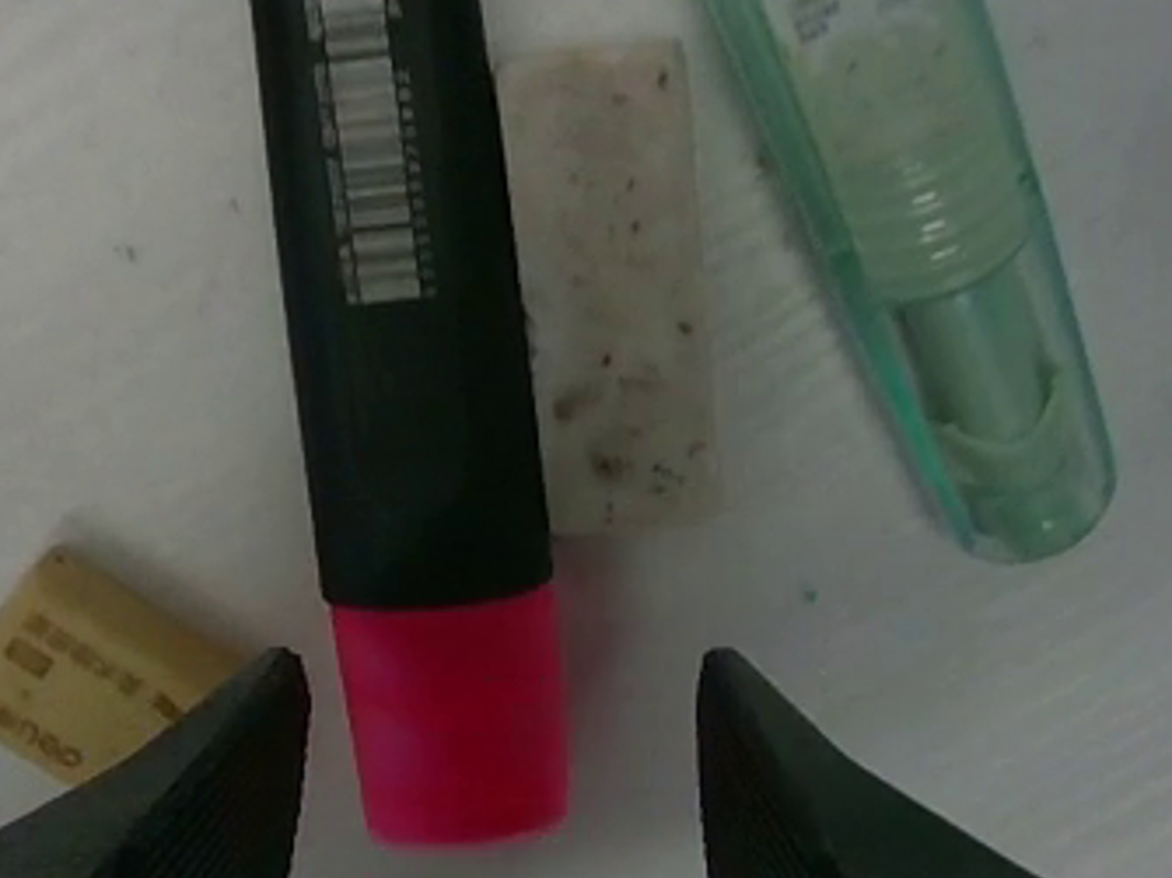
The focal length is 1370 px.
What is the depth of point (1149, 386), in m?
0.164
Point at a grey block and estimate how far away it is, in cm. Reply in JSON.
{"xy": [592, 288], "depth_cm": 15.2}
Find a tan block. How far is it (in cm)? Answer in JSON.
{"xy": [78, 669], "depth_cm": 16.2}
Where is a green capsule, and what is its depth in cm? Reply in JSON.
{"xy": [907, 176], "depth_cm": 14.5}
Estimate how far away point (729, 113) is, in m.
0.153
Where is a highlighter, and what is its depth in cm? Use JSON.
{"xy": [407, 337], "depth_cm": 14.8}
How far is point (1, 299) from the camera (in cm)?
16.0
